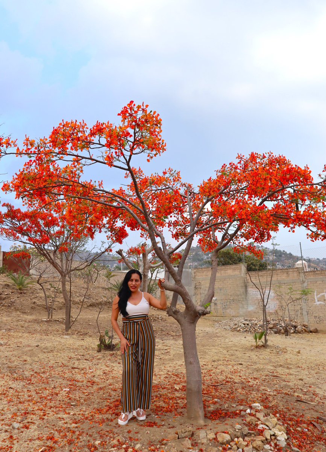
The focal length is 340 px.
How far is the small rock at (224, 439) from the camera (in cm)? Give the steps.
Endpoints: (216, 438), (231, 438)
Real span ≈ 13.0 cm
Span in pixels = 231 − 216 = 15 px
Depth = focal length × real span / span in pixels = 340 × 13.0 / 15 = 294.7 cm
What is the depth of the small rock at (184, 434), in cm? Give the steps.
Endpoints: (177, 433), (193, 432)
Real span ≈ 14.6 cm
Span in pixels = √((193 − 177)² + (433 − 432)²) = 16 px
Depth = focal length × real span / span in pixels = 340 × 14.6 / 16 = 310.2 cm
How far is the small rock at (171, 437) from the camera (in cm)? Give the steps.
Endpoints: (166, 438), (178, 436)
Real span ≈ 11.1 cm
Span in pixels = √((178 − 166)² + (438 − 436)²) = 12 px
Depth = focal length × real span / span in pixels = 340 × 11.1 / 12 = 314.5 cm
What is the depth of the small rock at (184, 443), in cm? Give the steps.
Endpoints: (177, 441), (190, 441)
Real span ≈ 11.3 cm
Span in pixels = 190 − 177 = 13 px
Depth = focal length × real span / span in pixels = 340 × 11.3 / 13 = 295.5 cm
